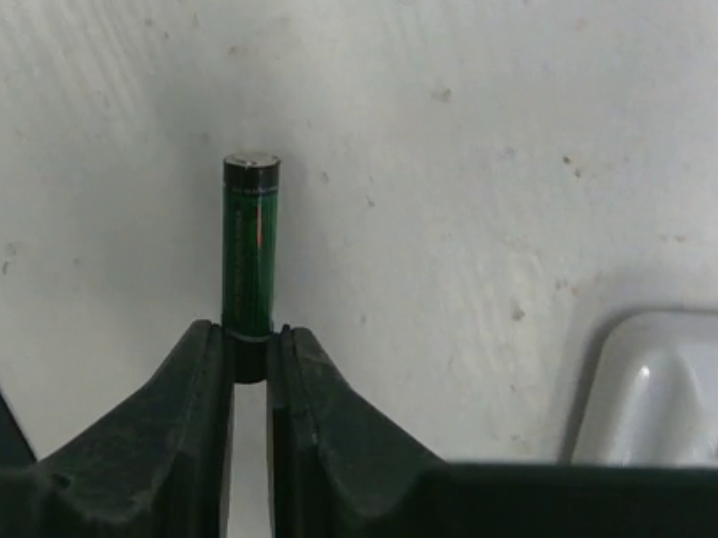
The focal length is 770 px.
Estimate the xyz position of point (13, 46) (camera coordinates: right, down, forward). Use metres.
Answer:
(-0.063, -0.041, 0.132)

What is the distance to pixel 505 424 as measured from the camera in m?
0.181

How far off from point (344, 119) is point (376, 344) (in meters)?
0.050

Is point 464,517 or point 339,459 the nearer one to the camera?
point 464,517

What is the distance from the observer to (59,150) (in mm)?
141

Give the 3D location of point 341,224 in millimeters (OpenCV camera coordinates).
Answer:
(-4, -9, 155)

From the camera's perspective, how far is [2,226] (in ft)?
0.477

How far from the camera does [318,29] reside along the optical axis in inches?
5.46

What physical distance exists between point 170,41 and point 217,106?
0.58 inches

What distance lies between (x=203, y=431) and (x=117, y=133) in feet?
0.234

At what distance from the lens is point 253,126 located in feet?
0.474

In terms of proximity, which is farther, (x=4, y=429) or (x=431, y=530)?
(x=4, y=429)

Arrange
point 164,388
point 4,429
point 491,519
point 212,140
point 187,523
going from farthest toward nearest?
point 4,429 → point 212,140 → point 164,388 → point 187,523 → point 491,519

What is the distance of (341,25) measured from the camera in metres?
0.139

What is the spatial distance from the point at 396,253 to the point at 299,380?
0.055 metres

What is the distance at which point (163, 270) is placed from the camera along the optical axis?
0.154m

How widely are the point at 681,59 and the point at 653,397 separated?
66 millimetres

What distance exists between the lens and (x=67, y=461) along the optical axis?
0.258 ft

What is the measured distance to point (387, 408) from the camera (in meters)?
0.175

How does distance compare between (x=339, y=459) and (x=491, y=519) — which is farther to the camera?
(x=339, y=459)

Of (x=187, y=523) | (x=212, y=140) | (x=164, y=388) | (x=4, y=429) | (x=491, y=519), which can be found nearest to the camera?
(x=491, y=519)

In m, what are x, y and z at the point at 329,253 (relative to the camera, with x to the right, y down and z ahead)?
(-0.007, -0.003, 0.157)

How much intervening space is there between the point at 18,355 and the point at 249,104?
0.074 meters
